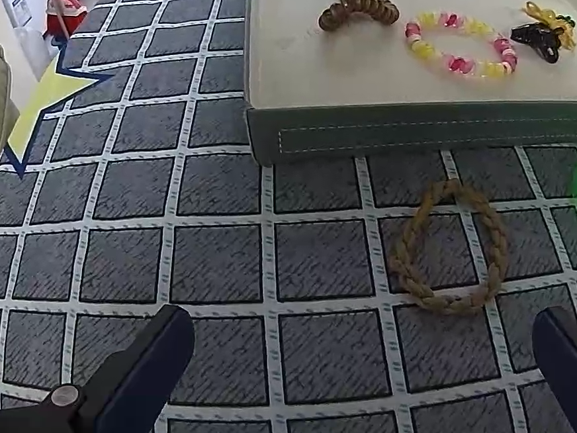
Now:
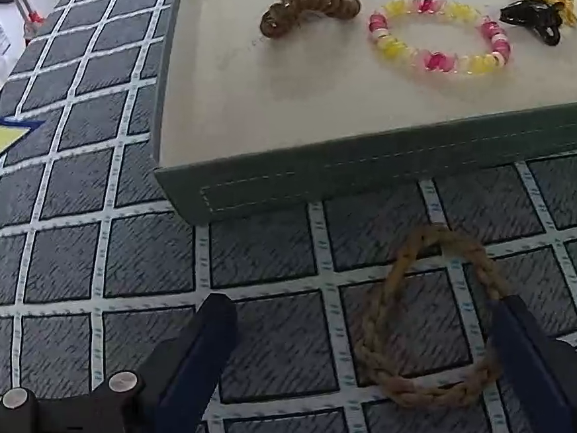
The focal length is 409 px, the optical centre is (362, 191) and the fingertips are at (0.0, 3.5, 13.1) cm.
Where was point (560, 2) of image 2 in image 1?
[561, 28]
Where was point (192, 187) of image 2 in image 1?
[274, 128]
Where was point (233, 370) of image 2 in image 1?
[289, 275]
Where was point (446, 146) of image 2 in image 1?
[464, 123]
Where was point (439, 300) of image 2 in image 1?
[453, 236]
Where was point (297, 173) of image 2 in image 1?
[354, 128]
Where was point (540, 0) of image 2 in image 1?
[544, 25]
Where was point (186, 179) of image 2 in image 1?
[270, 121]
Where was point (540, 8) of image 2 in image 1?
[543, 31]
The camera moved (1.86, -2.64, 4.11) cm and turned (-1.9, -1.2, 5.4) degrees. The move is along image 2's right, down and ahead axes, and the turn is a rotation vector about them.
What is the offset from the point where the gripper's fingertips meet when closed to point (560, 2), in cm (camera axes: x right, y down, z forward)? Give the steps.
Same point in image 1: (561, 28)
Lens distortion: too large to triangulate
Depth ≈ 20.1 cm
Right of the camera ≈ 11.6 cm
Down from the camera ≈ -11.0 cm
Offset = (right, down, depth) − fingertips = (11.6, -11.0, 20.1) − (0.0, 3.5, 13.1) = (11.6, -14.5, 7.0) cm
Would the fingertips close on that exact spot? no
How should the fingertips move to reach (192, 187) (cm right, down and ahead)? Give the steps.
Same point in image 1: (274, 128)
Lens distortion: too large to triangulate
Depth ≈ 12.1 cm
Right of the camera ≈ -5.3 cm
Down from the camera ≈ -0.1 cm
Offset = (right, down, depth) − fingertips = (-5.3, -0.1, 12.1) − (0.0, 3.5, 13.1) = (-5.3, -3.6, -1.0) cm
Would the fingertips close on that exact spot? no
